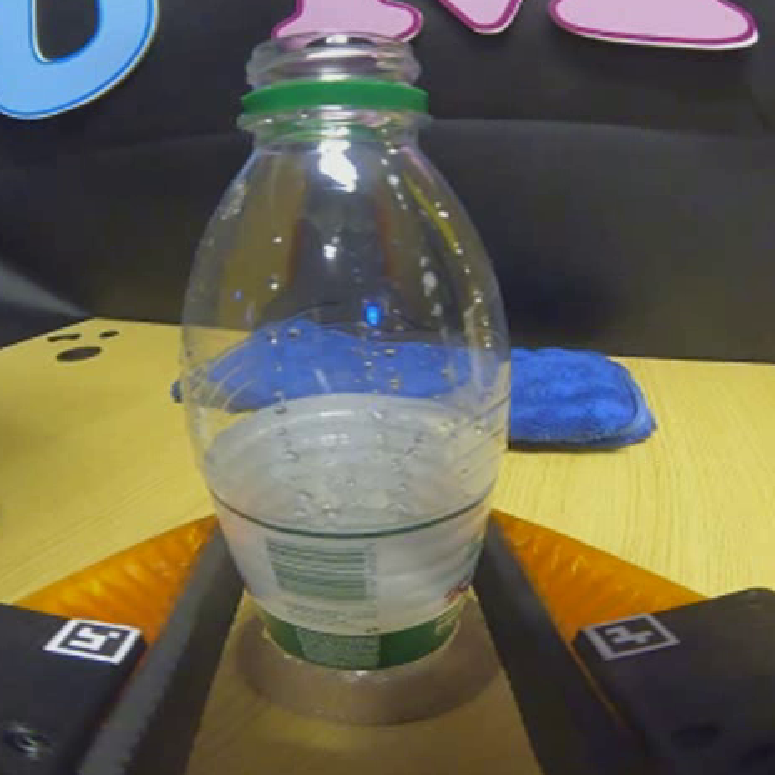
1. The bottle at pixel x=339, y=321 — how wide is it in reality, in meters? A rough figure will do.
0.06 meters
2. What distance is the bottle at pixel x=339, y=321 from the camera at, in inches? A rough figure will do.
4 inches
